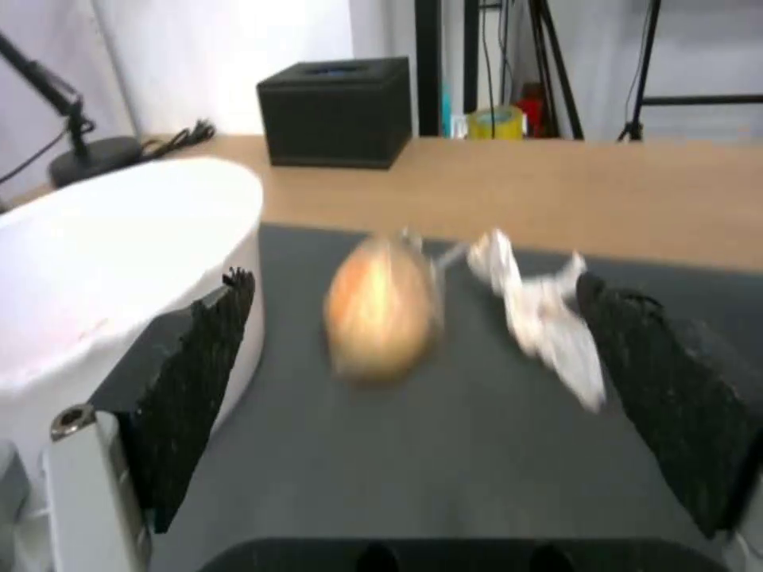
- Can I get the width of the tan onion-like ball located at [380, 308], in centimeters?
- 7.7cm, roughly.
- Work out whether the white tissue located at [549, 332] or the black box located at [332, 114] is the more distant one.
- The black box is the more distant one.
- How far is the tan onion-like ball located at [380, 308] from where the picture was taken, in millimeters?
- Its depth is about 246mm.
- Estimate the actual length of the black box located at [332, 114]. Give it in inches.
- It's about 8.8in long.
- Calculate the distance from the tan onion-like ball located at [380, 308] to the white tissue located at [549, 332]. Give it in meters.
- About 0.113m apart.
